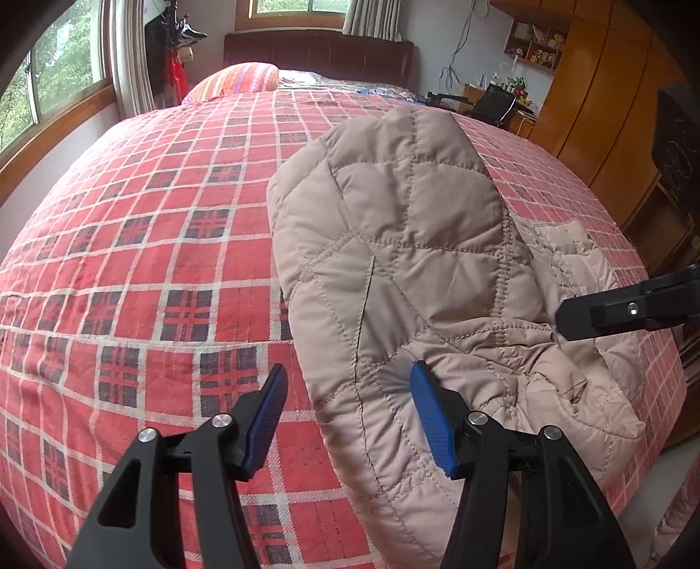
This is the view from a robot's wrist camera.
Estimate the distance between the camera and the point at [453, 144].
around 5.6 inches
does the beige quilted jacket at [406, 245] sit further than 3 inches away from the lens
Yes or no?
yes
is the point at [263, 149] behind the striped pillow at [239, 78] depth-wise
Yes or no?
no
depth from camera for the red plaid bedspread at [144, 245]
around 8.2 inches
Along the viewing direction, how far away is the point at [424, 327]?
around 5.1 inches
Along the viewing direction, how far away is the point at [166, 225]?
around 8.9 inches
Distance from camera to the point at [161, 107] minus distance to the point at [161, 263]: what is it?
around 44.1 inches
